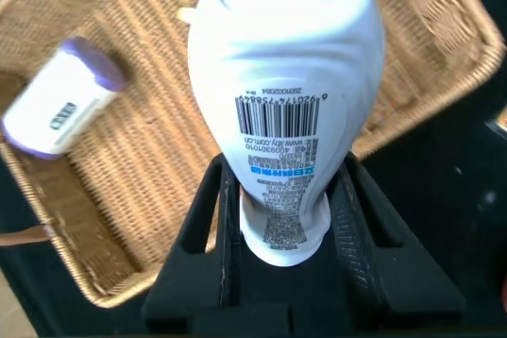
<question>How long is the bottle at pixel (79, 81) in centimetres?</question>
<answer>12.4 centimeters</answer>
